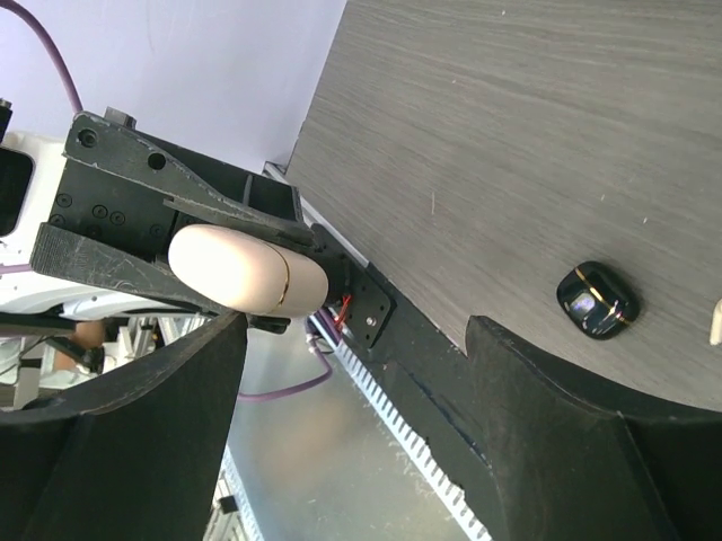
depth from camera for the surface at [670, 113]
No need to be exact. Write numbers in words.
Two hundred ninety-four millimetres.
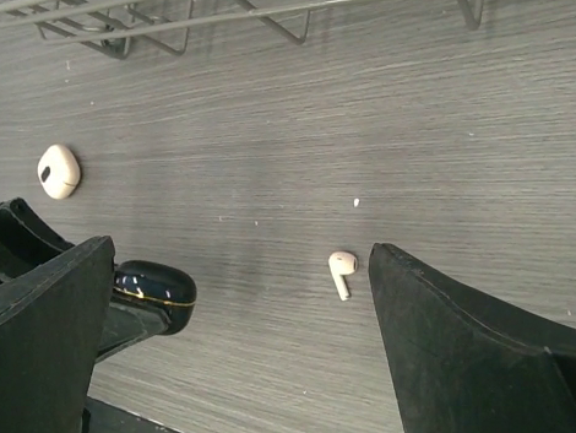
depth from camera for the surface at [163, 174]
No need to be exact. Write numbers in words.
Four hundred sixteen millimetres.
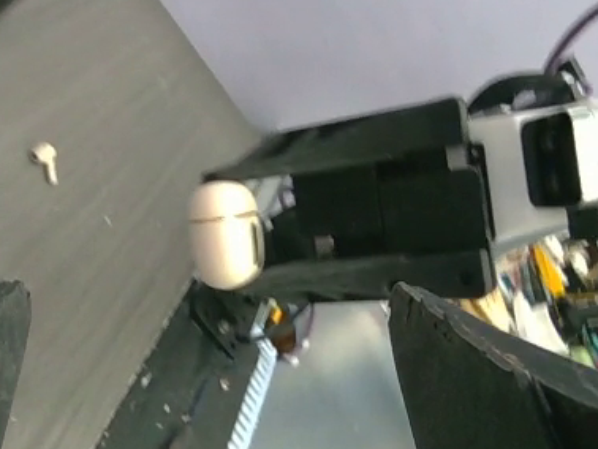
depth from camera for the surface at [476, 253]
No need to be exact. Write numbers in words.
Two hundred ninety-one millimetres.
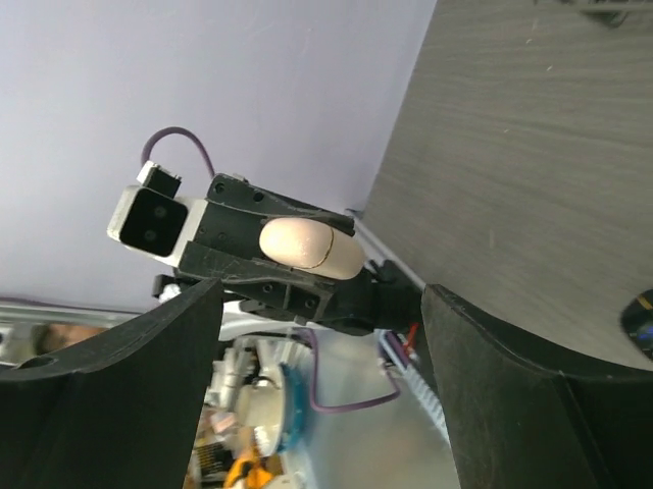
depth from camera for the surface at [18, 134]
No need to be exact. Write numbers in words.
Five hundred ninety millimetres.
